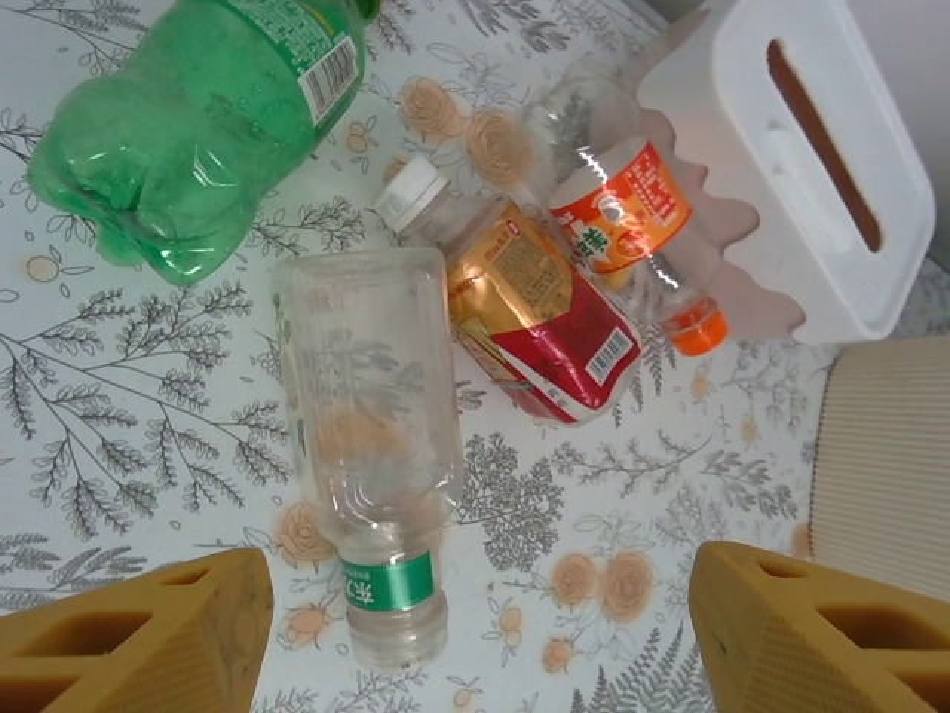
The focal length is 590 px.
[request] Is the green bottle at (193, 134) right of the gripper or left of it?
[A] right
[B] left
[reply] B
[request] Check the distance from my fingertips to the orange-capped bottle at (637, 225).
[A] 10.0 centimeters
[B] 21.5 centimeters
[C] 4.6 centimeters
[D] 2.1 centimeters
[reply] B
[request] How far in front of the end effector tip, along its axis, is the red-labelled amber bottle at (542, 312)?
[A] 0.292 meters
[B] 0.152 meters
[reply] B
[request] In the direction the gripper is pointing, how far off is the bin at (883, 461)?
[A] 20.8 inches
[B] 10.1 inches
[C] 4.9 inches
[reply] B
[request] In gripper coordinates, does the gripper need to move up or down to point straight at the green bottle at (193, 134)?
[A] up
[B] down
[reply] A
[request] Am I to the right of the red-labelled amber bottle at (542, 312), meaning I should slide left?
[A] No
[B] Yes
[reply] A
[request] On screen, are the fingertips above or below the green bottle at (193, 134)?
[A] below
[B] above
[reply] A
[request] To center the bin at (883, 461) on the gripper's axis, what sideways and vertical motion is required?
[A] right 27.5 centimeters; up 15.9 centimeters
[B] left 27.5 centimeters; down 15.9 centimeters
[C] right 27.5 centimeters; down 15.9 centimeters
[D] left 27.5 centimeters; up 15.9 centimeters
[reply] C
